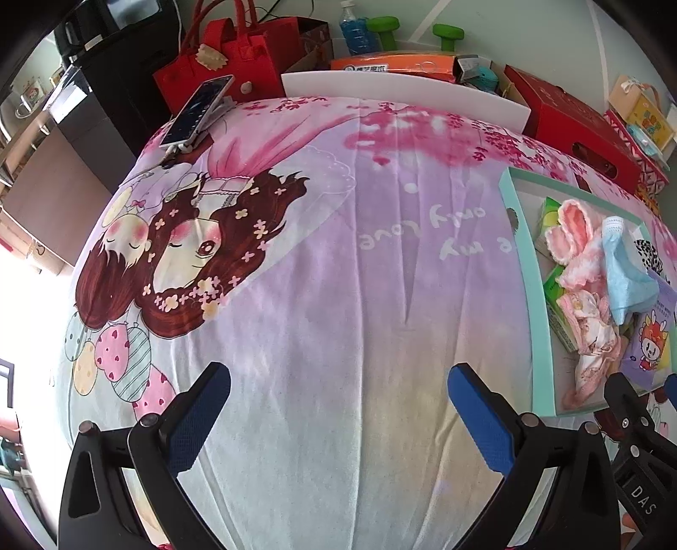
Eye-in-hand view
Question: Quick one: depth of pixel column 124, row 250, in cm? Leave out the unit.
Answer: 23.0

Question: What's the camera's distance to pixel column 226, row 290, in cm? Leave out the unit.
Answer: 20.3

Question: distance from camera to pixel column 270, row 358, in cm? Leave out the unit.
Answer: 17.8

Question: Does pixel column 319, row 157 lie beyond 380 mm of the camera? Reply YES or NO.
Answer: NO

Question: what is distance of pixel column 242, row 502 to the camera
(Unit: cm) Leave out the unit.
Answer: 13.6

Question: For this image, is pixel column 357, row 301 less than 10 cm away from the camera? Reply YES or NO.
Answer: NO

